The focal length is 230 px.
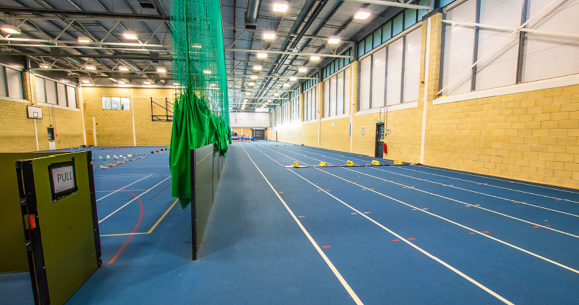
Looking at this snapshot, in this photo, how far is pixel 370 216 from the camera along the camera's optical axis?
4.09 metres

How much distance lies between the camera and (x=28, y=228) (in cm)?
161

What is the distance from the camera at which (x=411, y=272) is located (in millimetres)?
2461

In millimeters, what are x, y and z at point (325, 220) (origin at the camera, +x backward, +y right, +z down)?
(-3908, 610, 1171)

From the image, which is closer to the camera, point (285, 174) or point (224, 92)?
point (285, 174)

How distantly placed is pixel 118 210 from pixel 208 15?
4.70m

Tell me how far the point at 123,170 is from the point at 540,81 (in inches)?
571

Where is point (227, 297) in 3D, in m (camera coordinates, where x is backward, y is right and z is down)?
(-2.09, -0.57, 1.33)

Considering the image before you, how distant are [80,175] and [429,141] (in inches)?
438

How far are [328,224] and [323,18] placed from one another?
1186cm

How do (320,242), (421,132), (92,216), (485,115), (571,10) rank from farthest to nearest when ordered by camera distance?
(421,132) > (485,115) > (571,10) > (320,242) > (92,216)

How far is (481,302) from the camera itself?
6.69 ft

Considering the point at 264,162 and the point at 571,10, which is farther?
the point at 264,162

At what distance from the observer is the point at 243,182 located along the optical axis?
23.0 ft

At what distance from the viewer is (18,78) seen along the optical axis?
1620 centimetres

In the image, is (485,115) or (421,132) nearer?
(485,115)

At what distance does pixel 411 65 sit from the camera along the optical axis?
10820 millimetres

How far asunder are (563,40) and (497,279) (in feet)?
25.3

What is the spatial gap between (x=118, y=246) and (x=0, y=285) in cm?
97

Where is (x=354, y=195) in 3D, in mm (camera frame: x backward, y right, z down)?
(-5484, 1567, 1031)

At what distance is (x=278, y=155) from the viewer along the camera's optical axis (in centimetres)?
1554

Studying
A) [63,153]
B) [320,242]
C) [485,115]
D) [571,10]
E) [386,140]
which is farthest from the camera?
[386,140]

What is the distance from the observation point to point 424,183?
6578mm
